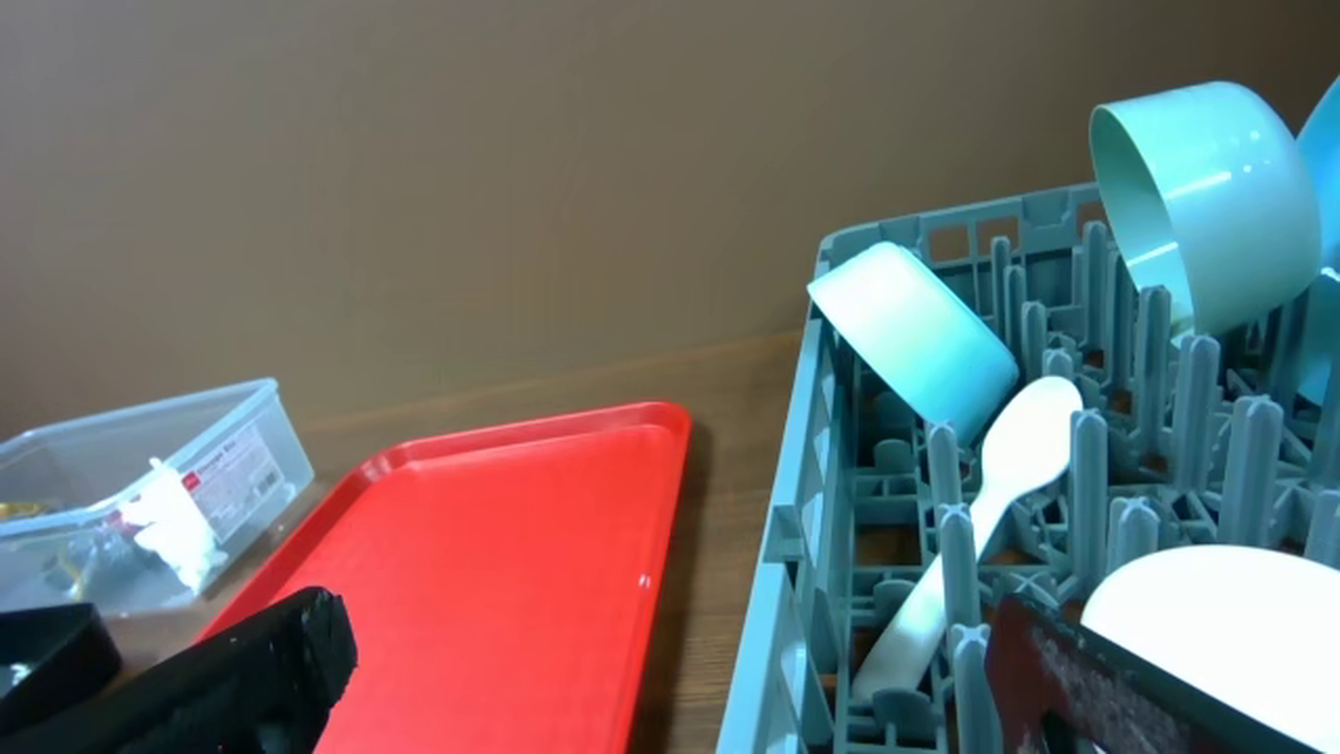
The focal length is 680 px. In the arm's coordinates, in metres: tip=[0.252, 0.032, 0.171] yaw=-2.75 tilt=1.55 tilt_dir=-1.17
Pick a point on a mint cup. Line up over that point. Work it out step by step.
Mint cup: pixel (1207, 195)
Where the gripper would land: below the image
Error right in the image ≈ 0.203 m
Error up in the image ≈ 0.190 m
Image right, in the arm's axes = (cos(yaw), sin(yaw)) = (cos(-2.75), sin(-2.75)) = (-0.924, -0.382)
Image up, in the arm's axes = (-sin(yaw), cos(yaw)) = (0.382, -0.924)
Move = error right × image right + error up × image up = 0.203 × (-0.924, -0.382) + 0.190 × (0.382, -0.924) = (-0.115, -0.253) m
Goal = tip + move = (0.252, 0.032) + (-0.115, -0.253) = (0.137, -0.221) m
Length of the move = √((-0.115)² + (-0.253)²) = 0.278 m
Lined up before the move (within 0.02 m)? 0.278 ≥ 0.02, so no
